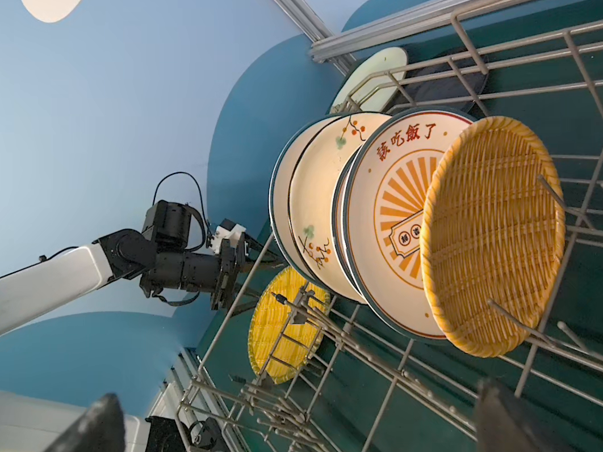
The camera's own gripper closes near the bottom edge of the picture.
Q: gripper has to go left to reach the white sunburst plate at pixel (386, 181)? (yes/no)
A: No.
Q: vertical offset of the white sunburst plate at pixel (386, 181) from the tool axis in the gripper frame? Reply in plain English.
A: The up/down offset of the white sunburst plate at pixel (386, 181) from the tool axis, in the tool frame, is 63mm down.
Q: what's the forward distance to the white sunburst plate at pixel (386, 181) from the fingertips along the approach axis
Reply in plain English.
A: Moving straight along its axis, the tool tip reaches the level of the white sunburst plate at pixel (386, 181) after 254mm.
